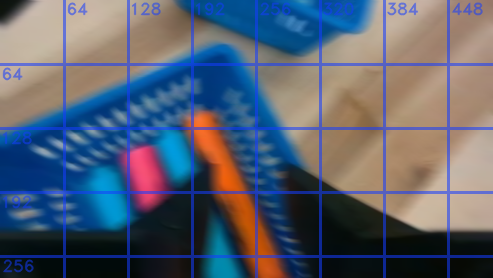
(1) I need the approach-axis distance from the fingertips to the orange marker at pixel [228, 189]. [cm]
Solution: The orange marker at pixel [228, 189] is 1.5 centimetres ahead.
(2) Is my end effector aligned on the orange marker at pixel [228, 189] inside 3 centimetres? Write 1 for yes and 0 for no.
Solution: 1
